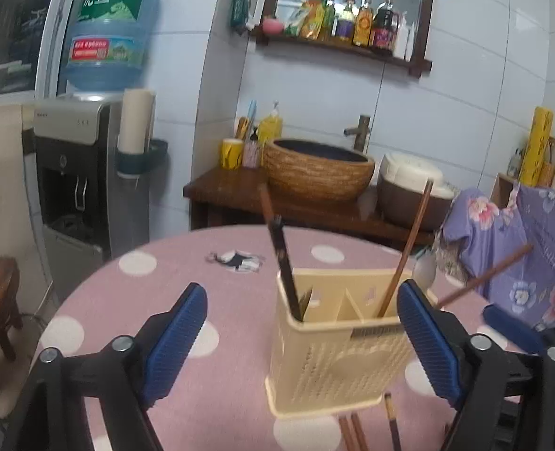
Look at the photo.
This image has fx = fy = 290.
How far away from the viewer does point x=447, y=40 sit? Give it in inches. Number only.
35.6
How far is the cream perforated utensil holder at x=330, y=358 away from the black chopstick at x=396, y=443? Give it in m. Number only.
0.154
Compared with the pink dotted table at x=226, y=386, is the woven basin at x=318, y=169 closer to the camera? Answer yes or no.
No.
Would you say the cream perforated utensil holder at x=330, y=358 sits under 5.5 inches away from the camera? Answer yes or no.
No.
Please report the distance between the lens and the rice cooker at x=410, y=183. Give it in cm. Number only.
72.8
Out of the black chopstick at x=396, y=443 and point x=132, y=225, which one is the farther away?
point x=132, y=225
